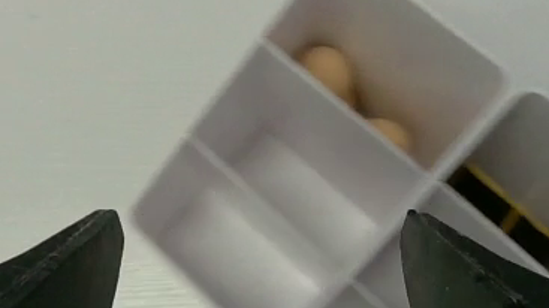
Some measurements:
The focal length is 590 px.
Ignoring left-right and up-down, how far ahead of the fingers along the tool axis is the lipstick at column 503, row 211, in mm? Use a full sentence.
The gripper's remaining advance to be level with the lipstick at column 503, row 211 is 89 mm.
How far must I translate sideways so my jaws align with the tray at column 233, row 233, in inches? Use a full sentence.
The lateral shift required before the jaws line up with the tray at column 233, row 233 is 0.6 in to the left.
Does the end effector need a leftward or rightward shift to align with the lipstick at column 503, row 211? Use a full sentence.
The lipstick at column 503, row 211 is positioned to the gripper's right.
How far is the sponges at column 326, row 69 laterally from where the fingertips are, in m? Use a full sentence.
In the left-right direction, the sponges at column 326, row 69 is displaced from the claw by 0.034 m to the right.
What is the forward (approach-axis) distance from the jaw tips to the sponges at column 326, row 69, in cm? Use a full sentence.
Looking down the gripper's axis, the fingertips are behind the sponges at column 326, row 69 by 14.6 cm.
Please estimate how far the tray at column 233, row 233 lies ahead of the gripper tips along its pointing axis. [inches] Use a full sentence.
Along where the gripper points, the separation between its tips and the tray at column 233, row 233 is 4.0 in.
